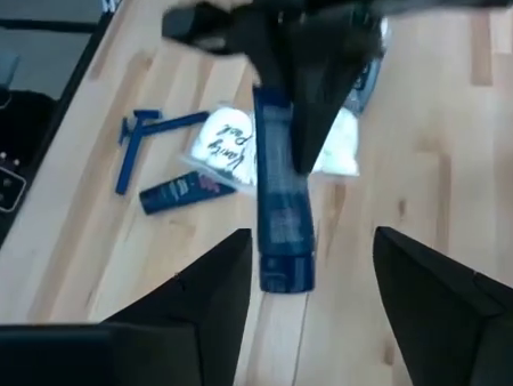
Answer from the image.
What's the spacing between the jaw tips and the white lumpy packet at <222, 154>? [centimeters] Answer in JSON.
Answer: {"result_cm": 31.9}
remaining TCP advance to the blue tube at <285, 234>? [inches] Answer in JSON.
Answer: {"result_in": 2.6}
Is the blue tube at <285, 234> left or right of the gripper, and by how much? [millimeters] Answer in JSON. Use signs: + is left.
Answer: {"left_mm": 10}
